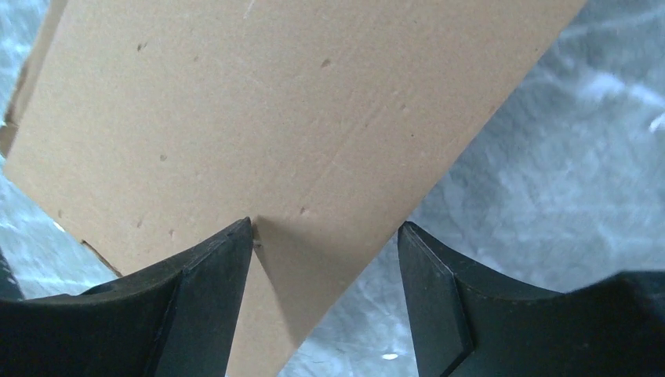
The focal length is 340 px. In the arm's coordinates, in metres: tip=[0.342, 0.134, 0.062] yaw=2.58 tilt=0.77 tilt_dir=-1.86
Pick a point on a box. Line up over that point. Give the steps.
Box: at (206, 113)
Where the gripper would land: (325, 229)
Error right in the image ≈ -0.052 m
Error up in the image ≈ 0.050 m
Image right, in the arm's axes = (cos(yaw), sin(yaw)) = (cos(2.58), sin(2.58)) = (-0.846, 0.533)
Image up, in the arm's axes = (-sin(yaw), cos(yaw)) = (-0.533, -0.846)
Move = error right × image right + error up × image up = -0.052 × (-0.846, 0.533) + 0.050 × (-0.533, -0.846) = (0.017, -0.070) m
New position = tip + move = (0.342, 0.134) + (0.017, -0.070) = (0.359, 0.064) m
Distance to move = √(0.017² + (-0.070)²) = 0.072 m
Lined up already (within 0.02 m)? 0.072 ≥ 0.02, so no
